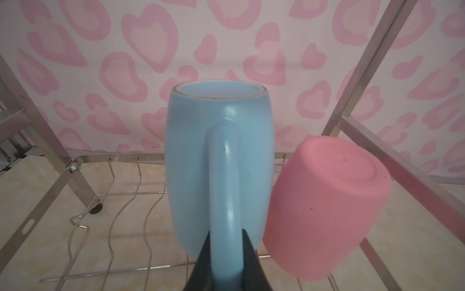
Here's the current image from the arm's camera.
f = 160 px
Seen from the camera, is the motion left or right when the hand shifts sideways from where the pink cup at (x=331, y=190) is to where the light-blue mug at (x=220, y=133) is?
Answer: Left
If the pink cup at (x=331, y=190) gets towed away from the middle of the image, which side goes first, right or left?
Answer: Right
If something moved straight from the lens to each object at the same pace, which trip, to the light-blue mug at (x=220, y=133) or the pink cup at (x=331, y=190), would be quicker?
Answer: The light-blue mug
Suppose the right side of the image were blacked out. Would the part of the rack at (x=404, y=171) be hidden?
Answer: Yes
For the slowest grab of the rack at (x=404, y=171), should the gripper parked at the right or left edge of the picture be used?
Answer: Left
